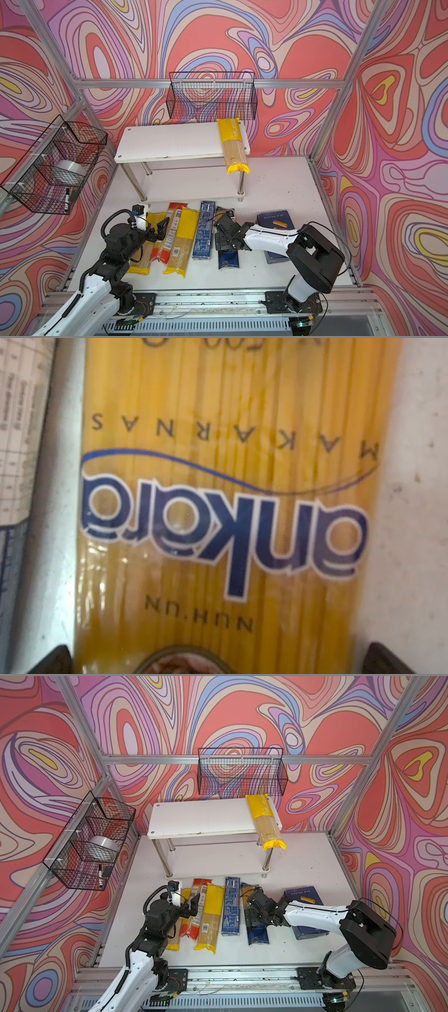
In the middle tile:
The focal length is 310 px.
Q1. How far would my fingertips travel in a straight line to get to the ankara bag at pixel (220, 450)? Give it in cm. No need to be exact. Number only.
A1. 6

